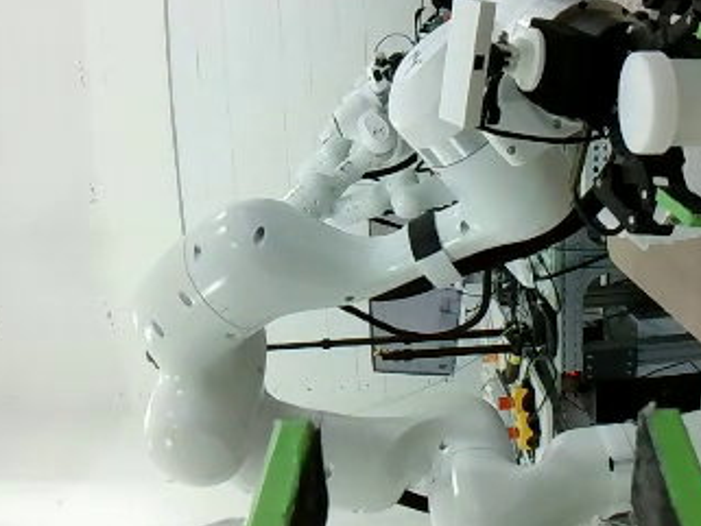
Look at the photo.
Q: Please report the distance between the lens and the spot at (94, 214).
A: The spot at (94, 214) has a depth from the camera of 153.0 inches.
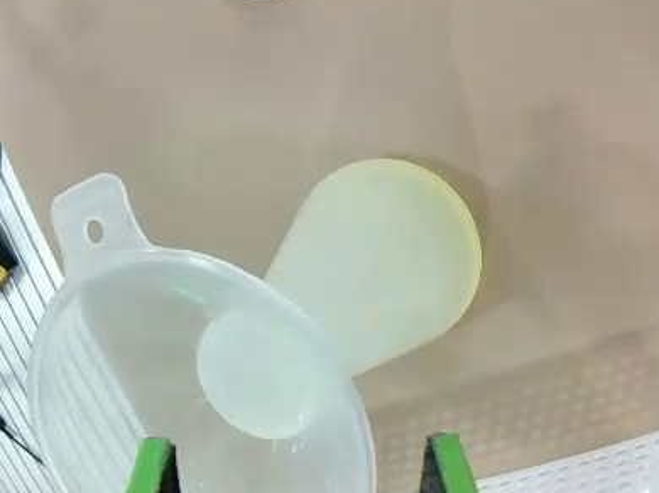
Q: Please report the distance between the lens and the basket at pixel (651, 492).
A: The basket at pixel (651, 492) has a depth from the camera of 9.8 inches.
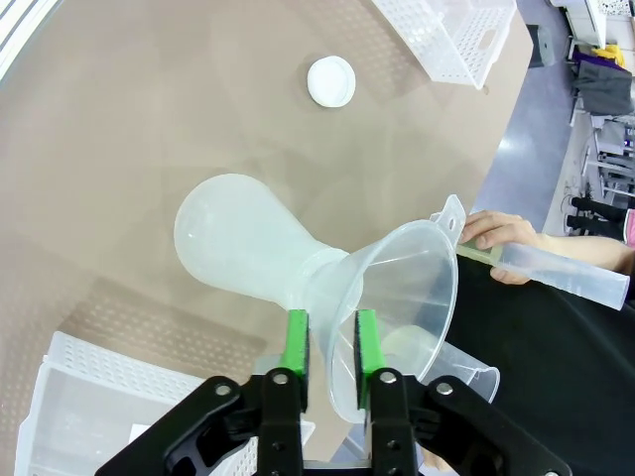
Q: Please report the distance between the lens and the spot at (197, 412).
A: The spot at (197, 412) has a depth from the camera of 3.4 inches.
